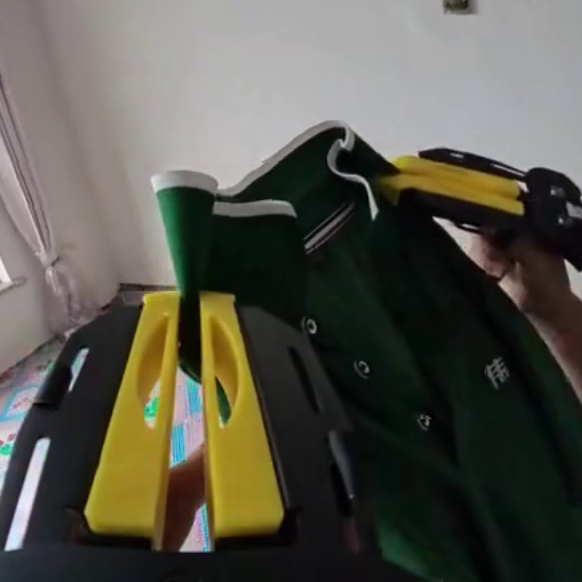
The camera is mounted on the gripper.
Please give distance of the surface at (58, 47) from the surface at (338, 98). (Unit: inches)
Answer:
It's about 59.0 in.
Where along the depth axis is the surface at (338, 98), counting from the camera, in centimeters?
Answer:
Roughly 125.5 cm.
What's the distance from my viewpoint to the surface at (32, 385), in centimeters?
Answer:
The surface at (32, 385) sits about 127.5 cm away.
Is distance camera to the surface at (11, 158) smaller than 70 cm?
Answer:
no
